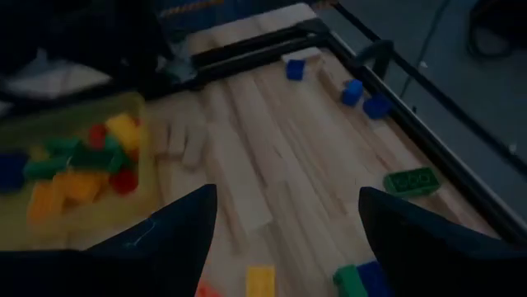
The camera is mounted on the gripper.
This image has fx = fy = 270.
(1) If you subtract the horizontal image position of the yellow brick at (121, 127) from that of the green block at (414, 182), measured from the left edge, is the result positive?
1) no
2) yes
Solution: 2
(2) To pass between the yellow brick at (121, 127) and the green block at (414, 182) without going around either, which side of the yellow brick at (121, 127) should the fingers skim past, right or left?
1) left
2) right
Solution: 2
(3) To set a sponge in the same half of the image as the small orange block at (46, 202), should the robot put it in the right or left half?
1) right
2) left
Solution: 2
